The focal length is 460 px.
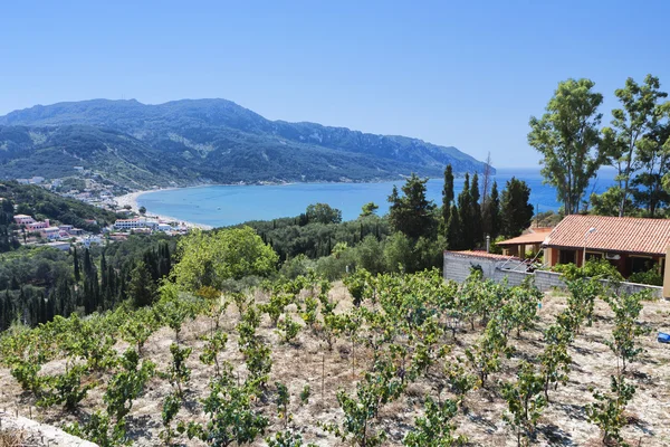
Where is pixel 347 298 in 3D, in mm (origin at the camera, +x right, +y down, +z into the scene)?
(432, 2536, 15586)

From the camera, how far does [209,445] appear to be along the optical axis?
5.79m

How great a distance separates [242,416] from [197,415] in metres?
2.00

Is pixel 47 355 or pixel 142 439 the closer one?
pixel 142 439

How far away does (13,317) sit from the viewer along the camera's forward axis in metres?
45.6

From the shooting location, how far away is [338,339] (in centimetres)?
1063

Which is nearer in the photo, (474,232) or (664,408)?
(664,408)

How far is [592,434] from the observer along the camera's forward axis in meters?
6.65

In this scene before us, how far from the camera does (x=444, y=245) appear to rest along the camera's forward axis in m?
27.2

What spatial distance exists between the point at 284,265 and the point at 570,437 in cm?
3520

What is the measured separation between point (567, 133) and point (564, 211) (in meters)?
5.60

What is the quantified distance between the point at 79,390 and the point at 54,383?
2.35 feet

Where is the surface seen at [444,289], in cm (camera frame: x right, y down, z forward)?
(283, 171, 1191)

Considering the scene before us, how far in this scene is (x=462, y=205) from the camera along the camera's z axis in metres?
28.8

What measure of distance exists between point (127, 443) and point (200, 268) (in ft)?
87.3

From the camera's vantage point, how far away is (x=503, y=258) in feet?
65.6

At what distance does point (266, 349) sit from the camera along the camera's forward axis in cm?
828

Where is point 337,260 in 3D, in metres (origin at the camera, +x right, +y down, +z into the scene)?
(0.19, 2.58, 31.94)

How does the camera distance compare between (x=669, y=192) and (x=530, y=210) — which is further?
(x=530, y=210)

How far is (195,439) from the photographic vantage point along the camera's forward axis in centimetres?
646

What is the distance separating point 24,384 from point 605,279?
1664 cm

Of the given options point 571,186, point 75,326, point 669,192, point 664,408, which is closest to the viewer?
point 664,408

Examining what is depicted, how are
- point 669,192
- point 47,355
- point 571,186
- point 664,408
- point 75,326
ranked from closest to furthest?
1. point 664,408
2. point 47,355
3. point 75,326
4. point 669,192
5. point 571,186
